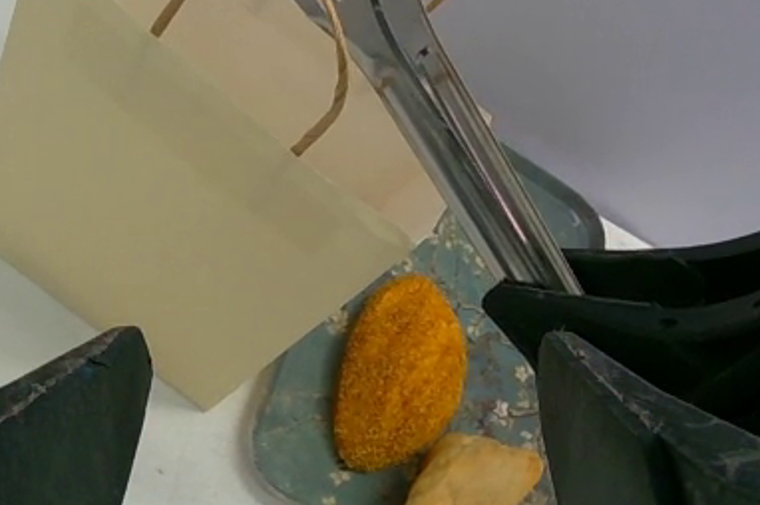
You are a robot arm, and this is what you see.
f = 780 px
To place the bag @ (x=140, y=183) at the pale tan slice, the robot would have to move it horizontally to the right in the image.
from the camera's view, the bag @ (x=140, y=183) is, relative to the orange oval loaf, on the left.
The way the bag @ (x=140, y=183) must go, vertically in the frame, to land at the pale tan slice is down.
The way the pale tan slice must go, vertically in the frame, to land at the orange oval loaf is up.
